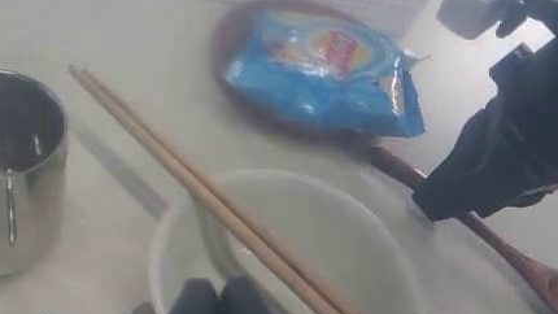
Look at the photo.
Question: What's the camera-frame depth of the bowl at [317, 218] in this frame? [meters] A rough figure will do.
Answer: 0.37 meters.

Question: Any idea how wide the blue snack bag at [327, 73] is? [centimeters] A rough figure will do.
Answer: 12 centimeters.

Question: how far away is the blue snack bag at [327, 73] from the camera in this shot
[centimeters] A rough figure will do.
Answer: 43 centimeters.

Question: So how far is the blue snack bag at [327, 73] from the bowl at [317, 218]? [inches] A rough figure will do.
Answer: 4 inches.

